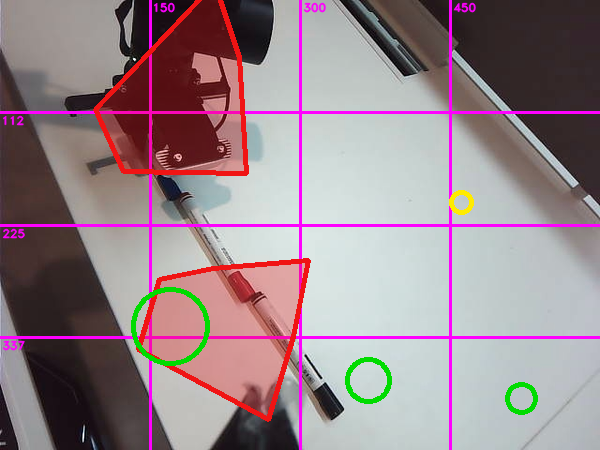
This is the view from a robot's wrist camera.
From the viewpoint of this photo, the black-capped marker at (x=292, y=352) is 43cm away.
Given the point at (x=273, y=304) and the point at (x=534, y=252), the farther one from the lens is the point at (x=534, y=252).
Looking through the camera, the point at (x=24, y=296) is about 113cm away.
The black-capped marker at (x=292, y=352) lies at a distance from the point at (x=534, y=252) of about 40cm.
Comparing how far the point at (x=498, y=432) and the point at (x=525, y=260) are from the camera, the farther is the point at (x=525, y=260).
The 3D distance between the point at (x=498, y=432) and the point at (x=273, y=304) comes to 28cm.
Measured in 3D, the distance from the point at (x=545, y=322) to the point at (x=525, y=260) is 9cm.
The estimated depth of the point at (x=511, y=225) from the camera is 63cm.
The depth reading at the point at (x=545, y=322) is 56cm.
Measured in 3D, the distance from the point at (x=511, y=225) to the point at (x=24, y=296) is 117cm.
